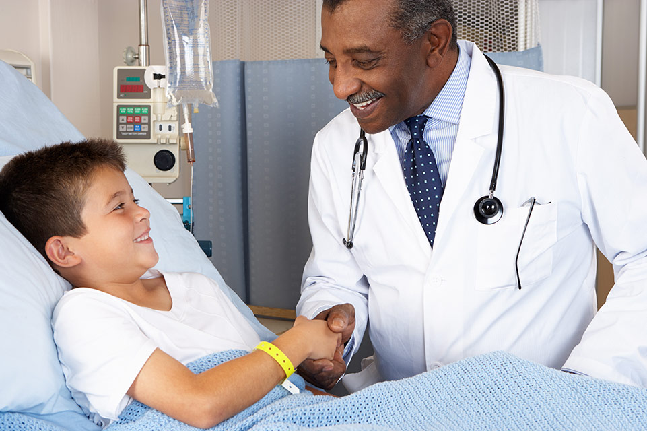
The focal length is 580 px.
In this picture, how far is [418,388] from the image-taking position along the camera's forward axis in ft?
3.42

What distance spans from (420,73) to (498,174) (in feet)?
1.01

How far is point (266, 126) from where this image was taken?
2533 millimetres

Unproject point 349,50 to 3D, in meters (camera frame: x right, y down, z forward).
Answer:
(0.06, -0.37, 1.29)

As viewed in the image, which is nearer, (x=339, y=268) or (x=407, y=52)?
(x=407, y=52)

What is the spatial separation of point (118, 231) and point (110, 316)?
0.66ft

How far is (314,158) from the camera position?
1.64m

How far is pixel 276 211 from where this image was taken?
8.46 ft

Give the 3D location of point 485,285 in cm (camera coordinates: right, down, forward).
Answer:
(38, 16, 136)

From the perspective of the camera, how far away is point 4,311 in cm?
96

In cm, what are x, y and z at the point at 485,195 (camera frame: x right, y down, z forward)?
(38, -5, 138)

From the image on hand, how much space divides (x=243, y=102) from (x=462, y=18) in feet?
3.32

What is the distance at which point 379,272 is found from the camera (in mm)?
1486

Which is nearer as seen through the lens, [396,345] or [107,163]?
[107,163]

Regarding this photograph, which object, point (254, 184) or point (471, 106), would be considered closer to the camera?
point (471, 106)

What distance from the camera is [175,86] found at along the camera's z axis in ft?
6.31

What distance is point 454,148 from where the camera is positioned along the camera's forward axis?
4.63 feet

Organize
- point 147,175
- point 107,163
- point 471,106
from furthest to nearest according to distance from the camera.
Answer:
point 147,175, point 471,106, point 107,163

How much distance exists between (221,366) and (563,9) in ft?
7.88

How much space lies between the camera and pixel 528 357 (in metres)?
1.39

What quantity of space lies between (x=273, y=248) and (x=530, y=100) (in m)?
1.46

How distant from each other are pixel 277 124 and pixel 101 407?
172 centimetres

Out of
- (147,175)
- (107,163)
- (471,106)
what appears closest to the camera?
(107,163)
